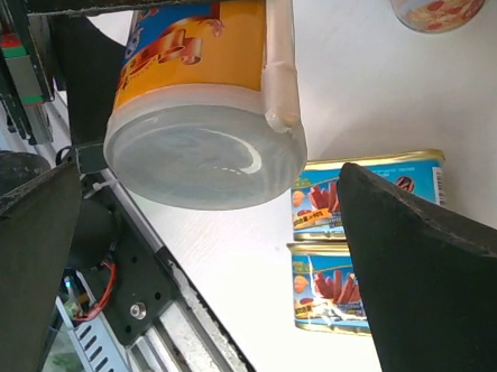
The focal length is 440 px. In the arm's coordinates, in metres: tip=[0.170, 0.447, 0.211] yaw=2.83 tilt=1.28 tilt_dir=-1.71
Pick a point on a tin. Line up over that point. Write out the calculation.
Tin: at (325, 285)
Where the gripper would land: (207, 171)
Offset right in the image ~ -0.006 m (as if seen from straight overhead; perspective puts the point's pixel right of the landing spot)
Offset up in the image ~ -0.039 m
Image right, in the arm's axes = (cos(yaw), sin(yaw)) = (cos(2.83), sin(2.83)) = (-0.952, 0.307)
Image up, in the arm's axes = (-sin(yaw), cos(yaw)) = (-0.307, -0.952)
Move = offset right * image right + offset up * image up = -0.006 * (-0.952, 0.307) + (-0.039) * (-0.307, -0.952) = (0.018, 0.035) m
Goal = tip + move = (0.170, 0.447) + (0.018, 0.035) = (0.188, 0.482) m
Length of the move = sqrt(0.018**2 + 0.035**2) = 0.039 m
Lined up to begin with (within 0.02 m)? 0.039 >= 0.02, so no
